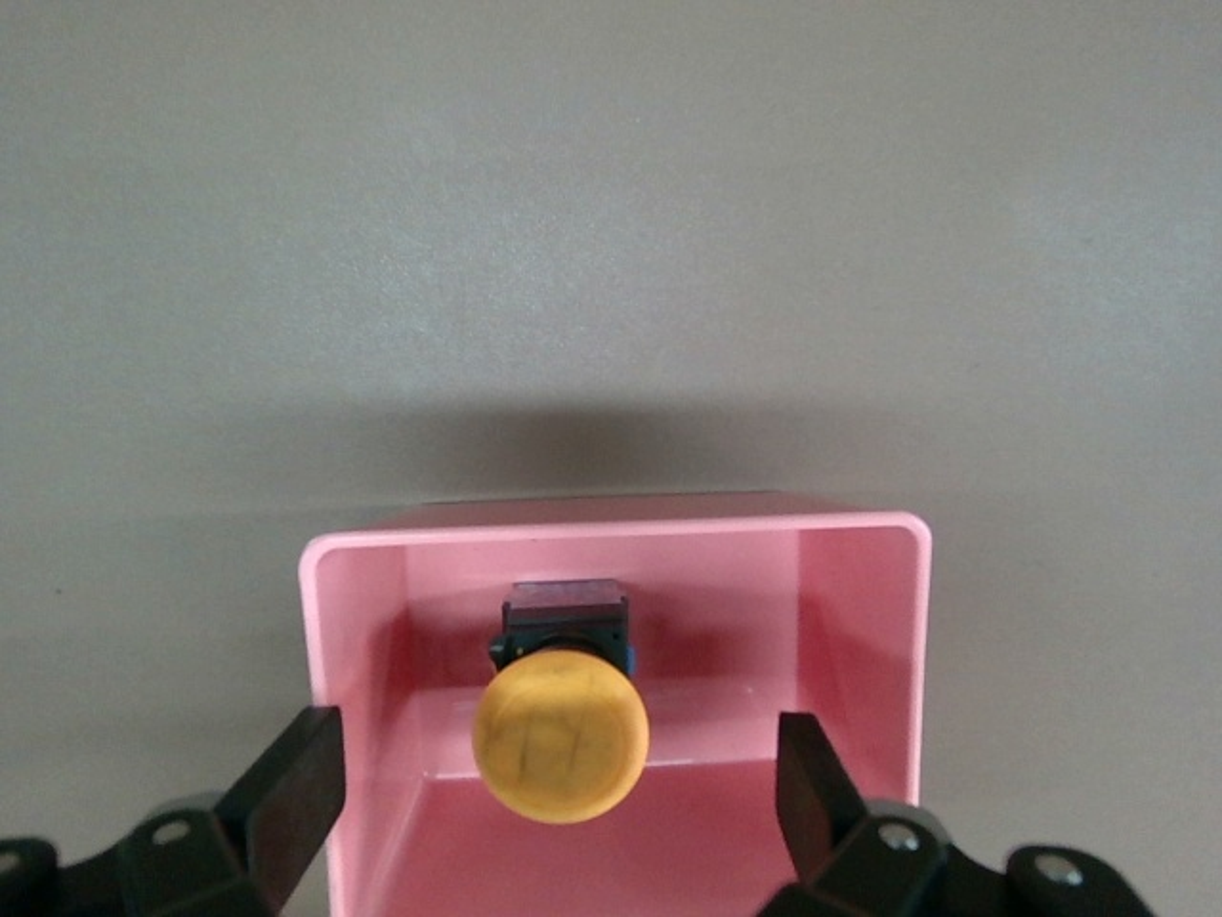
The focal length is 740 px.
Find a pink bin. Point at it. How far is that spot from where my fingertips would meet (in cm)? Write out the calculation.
Where the fingertips would meet: at (567, 730), depth ≈ 16.4 cm
Pink bin: at (778, 602), depth ≈ 24.8 cm
Ahead = object depth - fingertip depth = 24.8 - 16.4 = 8.4 cm
Right of the fingertips ≈ 6.5 cm
Down from the fingertips ≈ -1.2 cm
Straight-line distance = √(ahead² + right² + down²) = √(8.4² + 6.5² + (-1.2)²) = 10.7 cm
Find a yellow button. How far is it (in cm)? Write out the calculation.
Pixel: (562, 725)
Edges: (474, 736), (648, 736)
Span in pixels = 648 - 474 = 174 px
True span ≈ 3.7 cm
Distance from the camera = focal length · true span / span in pixels = 740 · 3.7 / 174 = 15.7 cm
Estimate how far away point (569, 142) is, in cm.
22.4
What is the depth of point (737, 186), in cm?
23.0
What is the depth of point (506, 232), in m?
0.225
